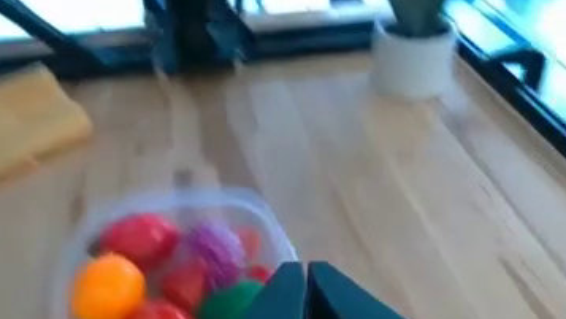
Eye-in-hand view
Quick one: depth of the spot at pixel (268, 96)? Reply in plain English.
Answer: The spot at pixel (268, 96) sits about 677 mm away.
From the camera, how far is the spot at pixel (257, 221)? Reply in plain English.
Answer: I'd say 443 mm.
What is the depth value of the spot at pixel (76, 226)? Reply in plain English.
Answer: About 466 mm.
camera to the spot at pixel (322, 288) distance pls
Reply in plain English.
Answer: It's 90 mm away.
